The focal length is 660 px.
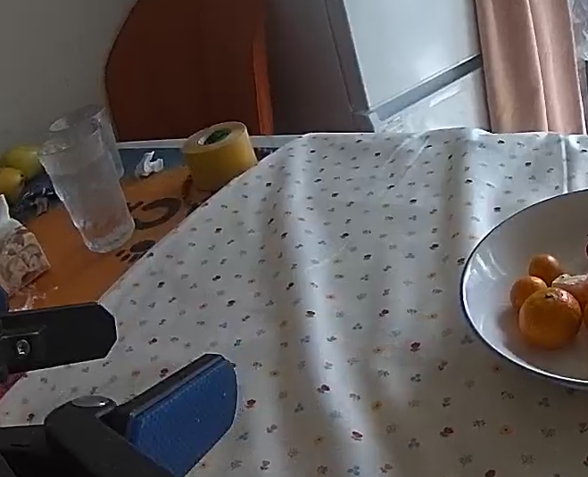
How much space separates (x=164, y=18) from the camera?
141.4cm

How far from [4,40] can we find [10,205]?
596mm

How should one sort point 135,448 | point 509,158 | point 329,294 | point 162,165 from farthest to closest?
point 162,165 → point 509,158 → point 329,294 → point 135,448

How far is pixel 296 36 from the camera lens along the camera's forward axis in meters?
1.281

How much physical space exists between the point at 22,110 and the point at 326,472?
126.6cm

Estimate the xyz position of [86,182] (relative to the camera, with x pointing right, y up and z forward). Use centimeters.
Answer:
(-22.1, 5.5, 67.5)

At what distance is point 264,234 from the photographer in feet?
2.073

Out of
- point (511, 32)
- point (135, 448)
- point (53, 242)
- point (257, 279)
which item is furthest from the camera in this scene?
point (511, 32)

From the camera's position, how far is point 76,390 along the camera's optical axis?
20.07 inches

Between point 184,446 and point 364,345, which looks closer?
point 184,446

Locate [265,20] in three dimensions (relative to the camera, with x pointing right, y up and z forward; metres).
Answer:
(-0.067, 0.428, 1.272)

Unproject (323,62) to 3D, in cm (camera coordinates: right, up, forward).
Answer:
(5.1, 33.6, 125.2)

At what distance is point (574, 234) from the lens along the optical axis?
459 mm

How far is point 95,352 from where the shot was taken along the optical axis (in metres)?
0.217

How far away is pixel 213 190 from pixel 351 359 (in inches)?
14.24

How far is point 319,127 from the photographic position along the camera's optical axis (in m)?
1.357

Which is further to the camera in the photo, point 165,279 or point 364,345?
point 165,279

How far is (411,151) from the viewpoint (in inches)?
27.36

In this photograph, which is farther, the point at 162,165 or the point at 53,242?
the point at 162,165

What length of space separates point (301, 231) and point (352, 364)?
0.184 metres

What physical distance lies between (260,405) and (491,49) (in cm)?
111.5

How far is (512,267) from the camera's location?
0.450m

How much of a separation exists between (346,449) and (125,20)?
1.323m
